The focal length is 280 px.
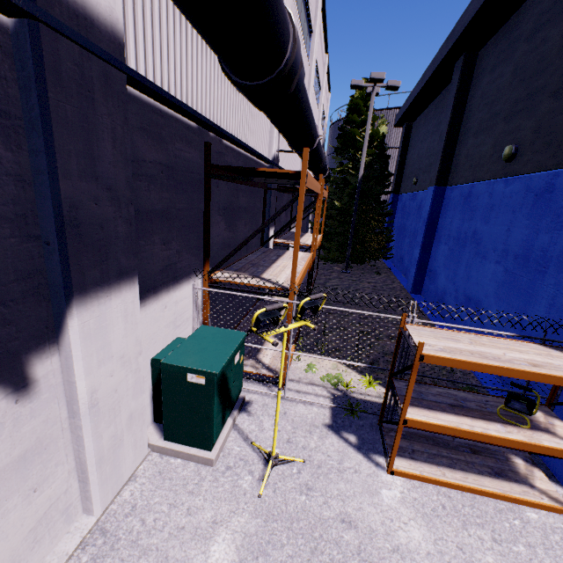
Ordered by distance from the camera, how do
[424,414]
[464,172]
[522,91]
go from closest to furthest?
[424,414] → [522,91] → [464,172]

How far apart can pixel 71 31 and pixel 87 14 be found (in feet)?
1.09

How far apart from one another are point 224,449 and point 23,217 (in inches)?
162

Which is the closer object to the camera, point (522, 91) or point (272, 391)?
point (272, 391)

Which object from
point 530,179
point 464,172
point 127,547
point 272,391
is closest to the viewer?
point 127,547

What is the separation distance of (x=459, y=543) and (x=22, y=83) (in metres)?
6.55

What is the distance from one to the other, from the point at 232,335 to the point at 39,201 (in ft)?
10.7

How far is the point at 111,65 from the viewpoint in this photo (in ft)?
8.91

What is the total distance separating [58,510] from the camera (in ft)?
10.1

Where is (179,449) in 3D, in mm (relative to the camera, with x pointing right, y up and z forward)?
(-1548, -2553, 4289)

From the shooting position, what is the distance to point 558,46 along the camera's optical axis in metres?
6.62

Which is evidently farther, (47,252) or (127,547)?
(127,547)

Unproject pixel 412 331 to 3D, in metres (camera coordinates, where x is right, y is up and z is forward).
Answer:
(2.08, -0.79, 4.47)

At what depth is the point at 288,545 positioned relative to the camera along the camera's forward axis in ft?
11.0

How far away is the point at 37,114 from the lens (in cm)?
221

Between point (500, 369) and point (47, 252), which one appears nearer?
point (47, 252)

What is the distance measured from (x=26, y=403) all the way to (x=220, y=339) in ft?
8.34

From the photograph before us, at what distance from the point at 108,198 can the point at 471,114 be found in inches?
521

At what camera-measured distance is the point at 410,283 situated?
551 inches

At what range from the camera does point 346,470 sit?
4375 millimetres

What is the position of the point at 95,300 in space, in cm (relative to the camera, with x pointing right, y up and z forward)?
(-193, -20, 292)

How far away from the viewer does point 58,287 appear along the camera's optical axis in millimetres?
2611

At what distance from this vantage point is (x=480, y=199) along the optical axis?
923 centimetres
